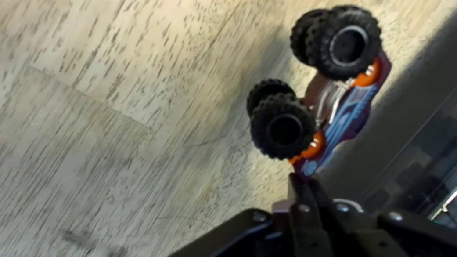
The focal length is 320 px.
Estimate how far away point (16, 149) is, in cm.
16.1
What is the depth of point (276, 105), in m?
0.130
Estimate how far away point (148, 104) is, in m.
0.179
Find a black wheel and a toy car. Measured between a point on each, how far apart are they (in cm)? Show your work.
Black wheel: pixel (283, 123), depth: about 13.4 cm
Toy car: pixel (300, 126), depth: about 13.4 cm
Difference in the image plane: about 0.7 cm
Depth difference = 13.4 - 13.4 = 0.0 cm
Total distance = sqrt(difference in the image plane^2 + depth difference^2) = sqrt(0.7^2 + 0.0^2) = 0.7 cm
